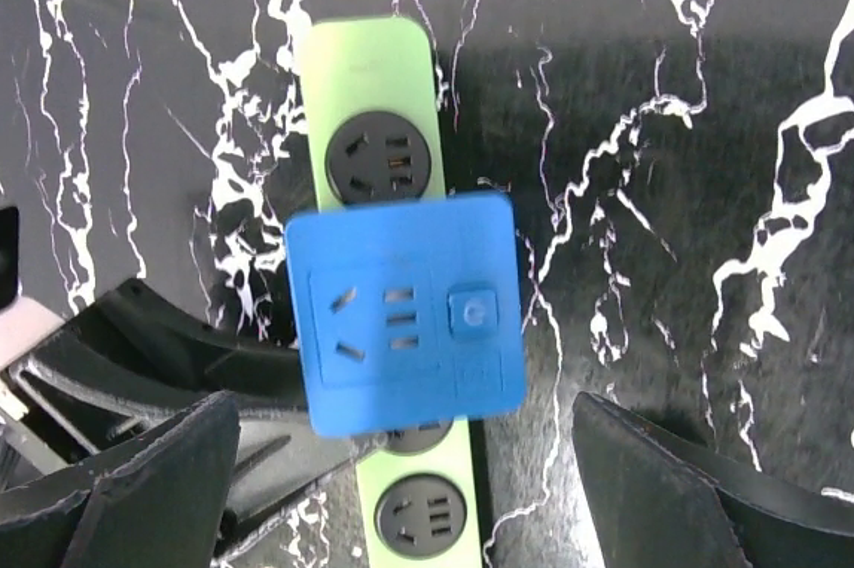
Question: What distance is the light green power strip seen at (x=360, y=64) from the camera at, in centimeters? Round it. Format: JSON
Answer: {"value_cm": 20}

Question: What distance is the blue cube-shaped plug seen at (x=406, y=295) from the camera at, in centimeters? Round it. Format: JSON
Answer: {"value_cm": 15}

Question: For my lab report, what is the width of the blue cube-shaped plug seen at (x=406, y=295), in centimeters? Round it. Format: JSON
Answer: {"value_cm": 6}

